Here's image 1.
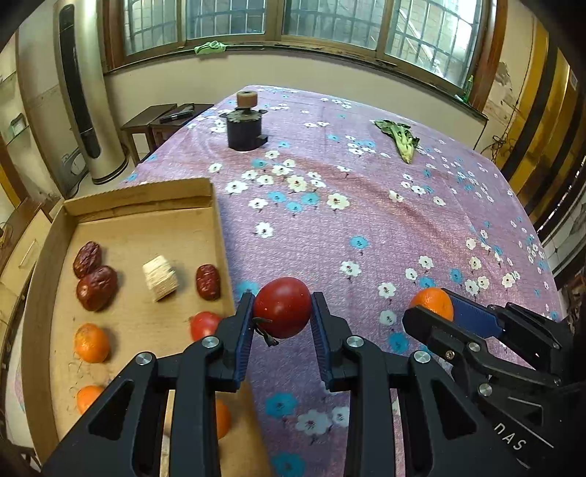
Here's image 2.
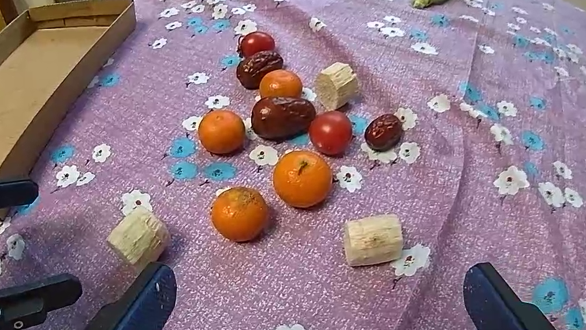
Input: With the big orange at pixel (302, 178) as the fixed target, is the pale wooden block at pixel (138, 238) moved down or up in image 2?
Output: up
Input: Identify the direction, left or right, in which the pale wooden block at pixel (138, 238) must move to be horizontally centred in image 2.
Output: right
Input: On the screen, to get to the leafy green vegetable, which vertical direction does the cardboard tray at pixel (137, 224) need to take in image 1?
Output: up
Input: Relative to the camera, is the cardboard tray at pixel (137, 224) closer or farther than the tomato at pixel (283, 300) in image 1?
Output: farther
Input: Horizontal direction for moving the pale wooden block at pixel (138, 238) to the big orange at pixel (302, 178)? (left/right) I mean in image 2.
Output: right
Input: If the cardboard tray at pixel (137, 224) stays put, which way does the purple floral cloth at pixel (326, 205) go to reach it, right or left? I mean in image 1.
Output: left
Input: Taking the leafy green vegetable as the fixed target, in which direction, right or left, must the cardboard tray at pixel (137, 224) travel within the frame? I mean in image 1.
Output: right
